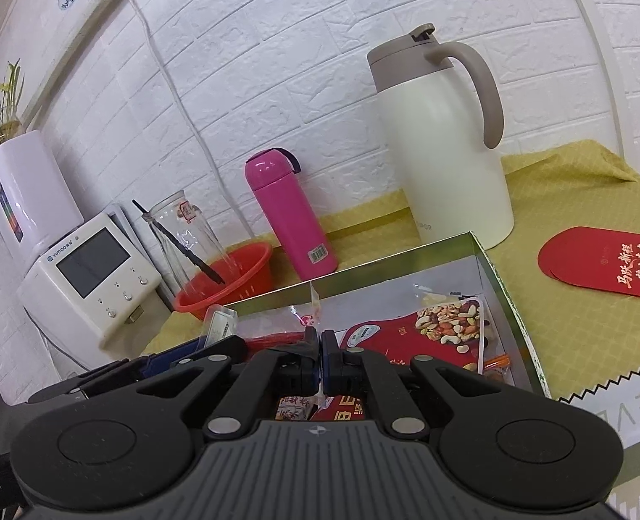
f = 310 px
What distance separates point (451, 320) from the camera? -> The estimated depth of point (451, 320) from the camera is 0.196 metres.
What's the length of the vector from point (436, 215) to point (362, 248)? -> The segment joining point (436, 215) and point (362, 248) has a length of 0.156 metres.
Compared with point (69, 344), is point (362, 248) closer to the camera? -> Yes
